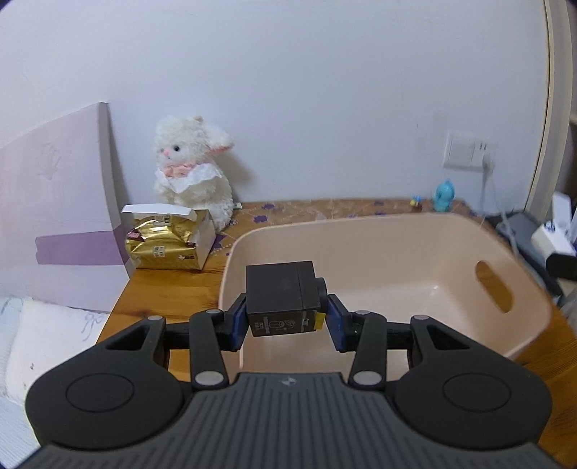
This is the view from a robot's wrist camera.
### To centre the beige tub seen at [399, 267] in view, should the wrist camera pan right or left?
right

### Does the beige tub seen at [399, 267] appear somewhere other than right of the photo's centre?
no

